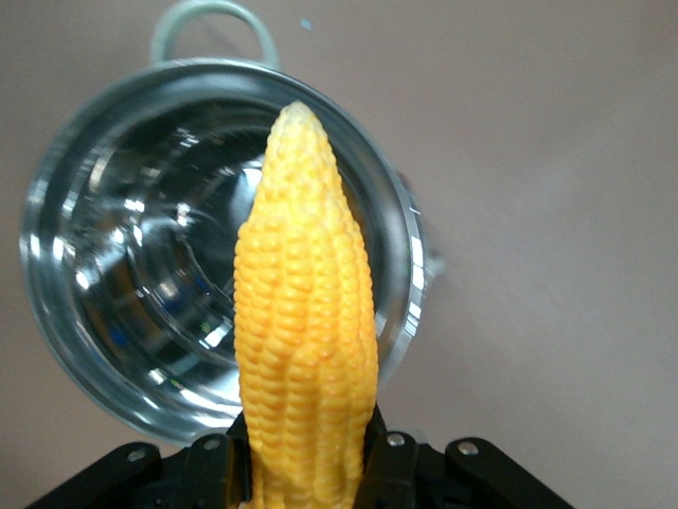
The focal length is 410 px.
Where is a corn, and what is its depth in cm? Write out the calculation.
Location: (304, 312)
Endpoints: (235, 306), (372, 304)
Size in pixels = sqrt((372 - 235)^2 + (306 - 304)^2) = 137 px
Physical size ≈ 4.0 cm
Depth = focal length * physical size / size in pixels = 410 * 4.0 / 137 = 12.0 cm
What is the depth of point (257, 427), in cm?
11.9
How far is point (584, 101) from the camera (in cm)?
34.4
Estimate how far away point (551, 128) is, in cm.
34.8
